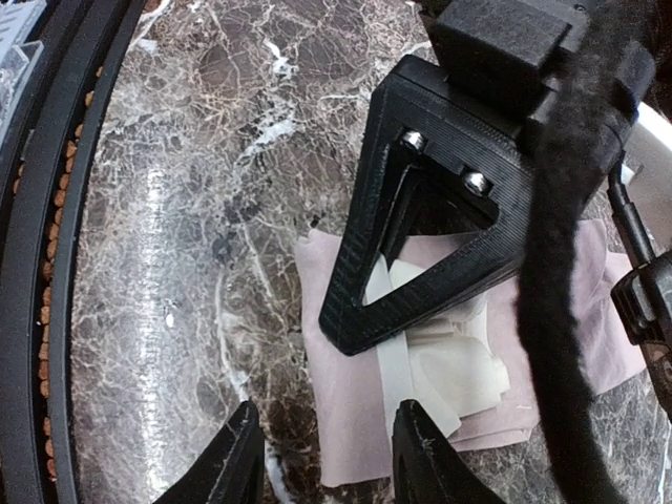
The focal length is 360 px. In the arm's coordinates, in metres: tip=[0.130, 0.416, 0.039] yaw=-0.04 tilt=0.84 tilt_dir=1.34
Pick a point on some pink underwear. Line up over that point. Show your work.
Pink underwear: pixel (352, 420)
Spot straight below the gripper: (318, 429)
Error right in the picture ~ 0.010 m
Error up in the picture ~ 0.003 m
Picture right, in the arm's axes = (cos(yaw), sin(yaw)) = (cos(-0.04), sin(-0.04)) = (0.999, -0.040)
Picture up, in the arm's axes = (-sin(yaw), cos(yaw)) = (0.040, 0.999)
Move = error right * picture right + error up * picture up = 0.010 * (0.999, -0.040) + 0.003 * (0.040, 0.999) = (0.010, 0.003) m
New position = tip + move = (0.130, 0.416) + (0.010, 0.003) = (0.140, 0.419) m
Distance to move = sqrt(0.010**2 + 0.003**2) = 0.010 m
Lined up before the move (within 0.02 m)? 0.010 < 0.02, so yes
